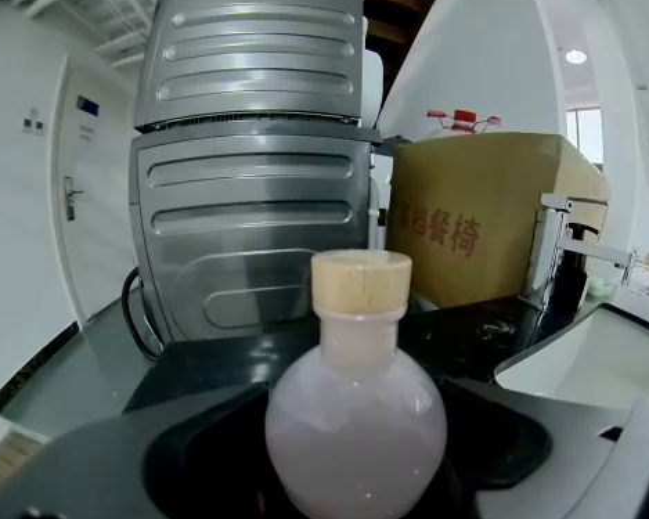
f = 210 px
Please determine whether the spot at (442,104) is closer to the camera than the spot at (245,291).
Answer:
no
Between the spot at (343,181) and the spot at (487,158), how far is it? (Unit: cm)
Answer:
Close to 30 cm.
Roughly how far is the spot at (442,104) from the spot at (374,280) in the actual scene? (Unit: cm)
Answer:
I get 162 cm.
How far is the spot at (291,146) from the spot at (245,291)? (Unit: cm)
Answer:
I get 31 cm.
